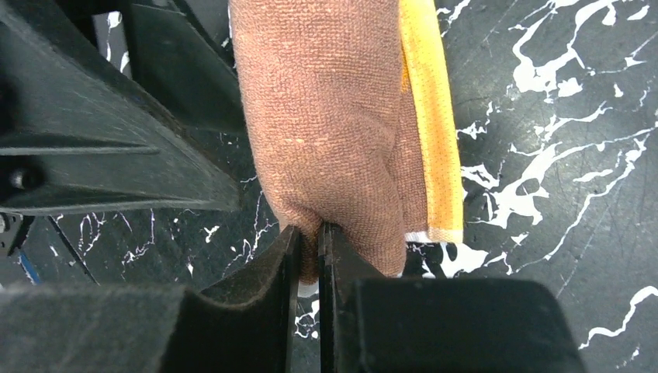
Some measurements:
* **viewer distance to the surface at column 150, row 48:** 0.163 m
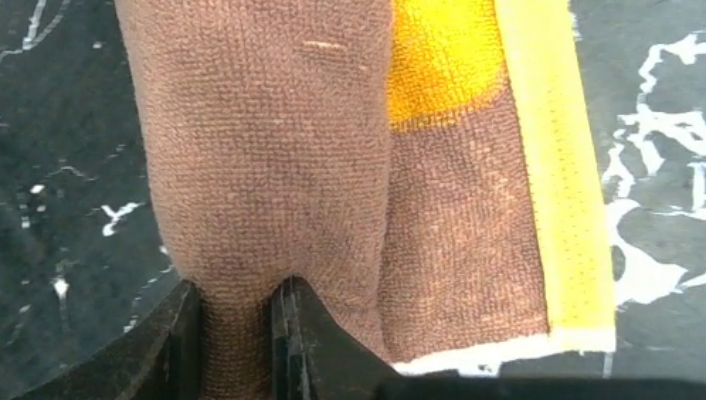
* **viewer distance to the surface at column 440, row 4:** 0.155 m
